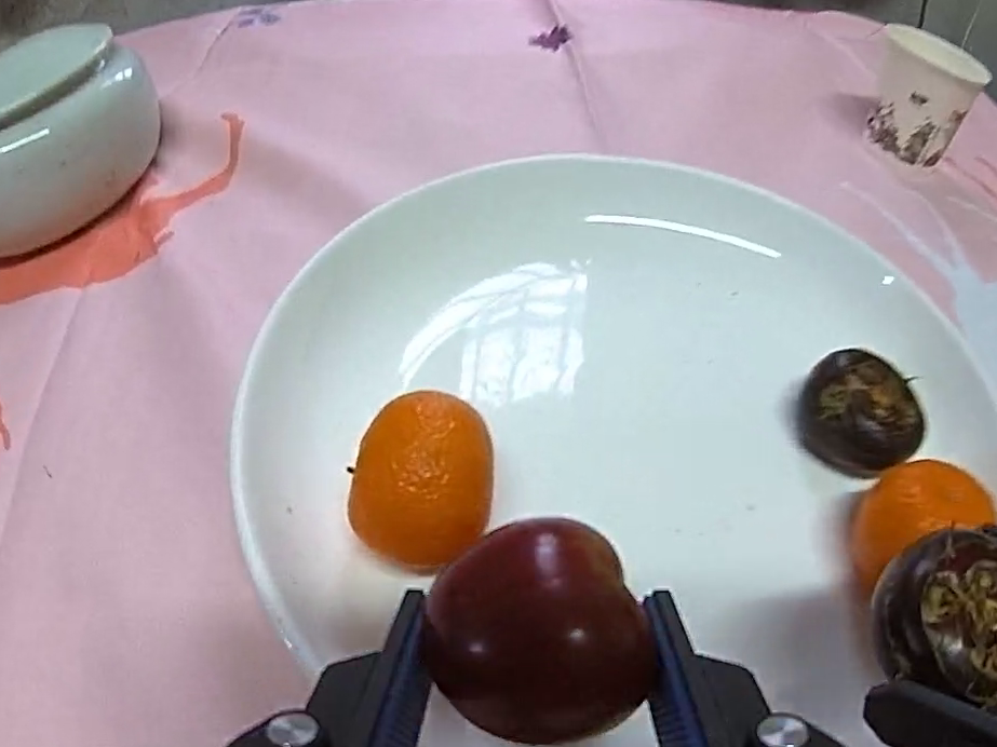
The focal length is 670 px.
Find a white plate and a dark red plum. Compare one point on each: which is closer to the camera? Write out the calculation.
White plate: at (644, 270), depth ≈ 25.6 cm
Dark red plum: at (536, 649), depth ≈ 9.7 cm
Comparison: 9.7 < 25.6
Answer: dark red plum
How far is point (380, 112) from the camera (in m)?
0.313
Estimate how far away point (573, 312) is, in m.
0.240
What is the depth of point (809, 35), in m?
0.448
